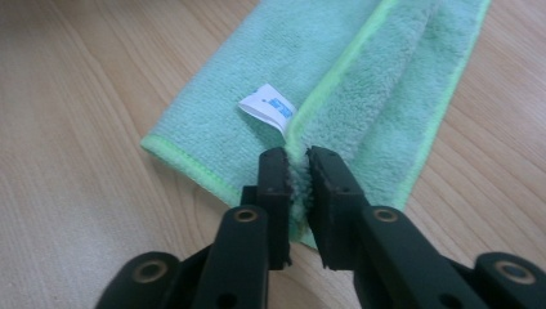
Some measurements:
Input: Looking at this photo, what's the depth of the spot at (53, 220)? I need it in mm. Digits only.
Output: 129
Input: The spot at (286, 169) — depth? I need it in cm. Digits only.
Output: 9.0
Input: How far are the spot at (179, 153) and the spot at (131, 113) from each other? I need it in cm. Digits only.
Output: 5.9
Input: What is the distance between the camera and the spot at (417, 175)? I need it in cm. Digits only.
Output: 12.6
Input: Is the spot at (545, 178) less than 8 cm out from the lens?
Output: no
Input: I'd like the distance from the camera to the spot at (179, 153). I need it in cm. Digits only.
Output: 11.4
